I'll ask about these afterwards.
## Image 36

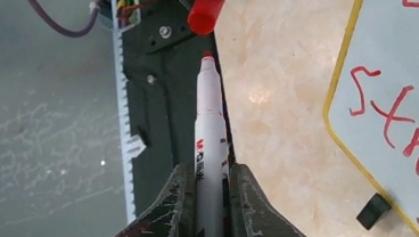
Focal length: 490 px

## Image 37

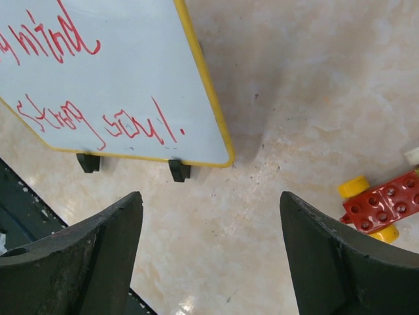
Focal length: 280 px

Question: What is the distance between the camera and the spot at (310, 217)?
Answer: 10.3 cm

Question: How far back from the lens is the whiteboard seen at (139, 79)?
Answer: 24.6 cm

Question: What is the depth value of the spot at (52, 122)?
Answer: 36.0 cm

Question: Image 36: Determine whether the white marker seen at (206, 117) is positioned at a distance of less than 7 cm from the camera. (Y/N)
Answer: N

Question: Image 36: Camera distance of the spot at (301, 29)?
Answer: 45.6 cm

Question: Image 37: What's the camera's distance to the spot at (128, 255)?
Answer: 12.1 cm

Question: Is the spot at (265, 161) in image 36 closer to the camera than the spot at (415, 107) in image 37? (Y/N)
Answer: N

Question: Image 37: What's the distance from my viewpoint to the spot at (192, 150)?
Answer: 29.7 cm

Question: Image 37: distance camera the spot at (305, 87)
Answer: 29.2 cm

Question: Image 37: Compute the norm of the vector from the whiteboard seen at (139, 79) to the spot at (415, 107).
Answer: 25.0 cm

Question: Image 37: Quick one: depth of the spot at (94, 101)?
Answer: 29.4 cm

